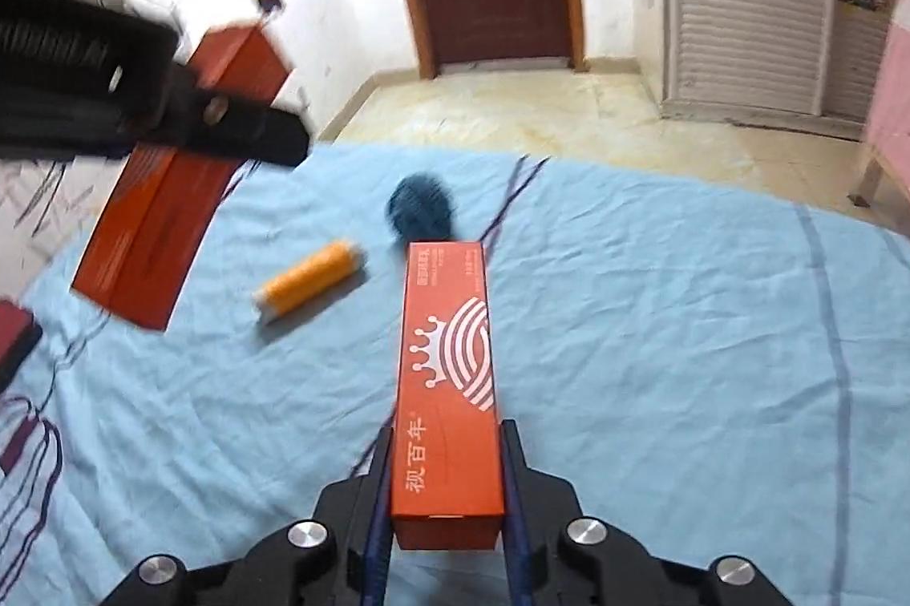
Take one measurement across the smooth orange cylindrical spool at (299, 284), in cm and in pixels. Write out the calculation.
Physical span ≈ 5.7 cm
Opposite edges: (259, 309), (360, 247)
Span in pixels = √((360 − 259)² + (309 − 247)²) = 119 px
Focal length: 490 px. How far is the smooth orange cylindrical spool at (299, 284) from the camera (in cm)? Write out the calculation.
Distance = focal length × physical span ÷ span in pixels = 490 × 5.7 ÷ 119 = 23.5 cm
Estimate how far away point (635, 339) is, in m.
0.184
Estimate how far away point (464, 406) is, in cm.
11.4
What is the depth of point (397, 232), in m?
0.241
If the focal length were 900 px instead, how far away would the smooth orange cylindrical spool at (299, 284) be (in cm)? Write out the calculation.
Distance = focal length × physical span ÷ span in pixels = 900 × 5.7 ÷ 119 = 43.1 cm
